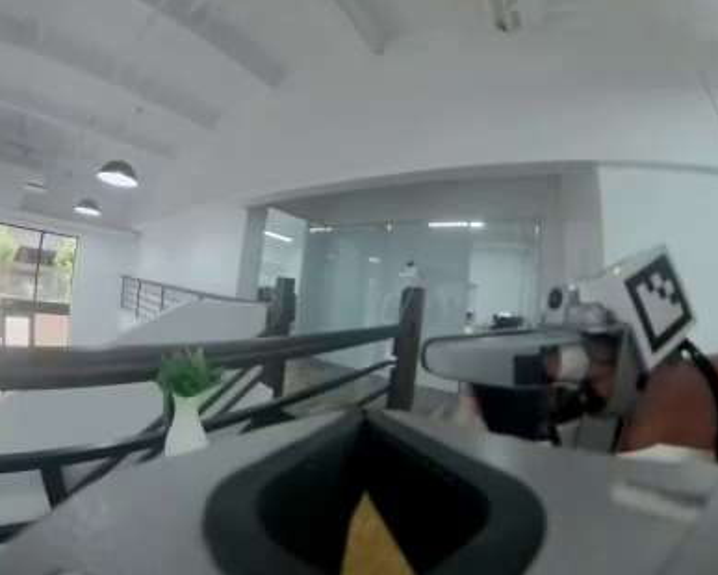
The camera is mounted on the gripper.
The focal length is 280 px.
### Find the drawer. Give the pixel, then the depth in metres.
Can't see any drawer

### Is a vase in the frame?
Yes

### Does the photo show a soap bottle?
No

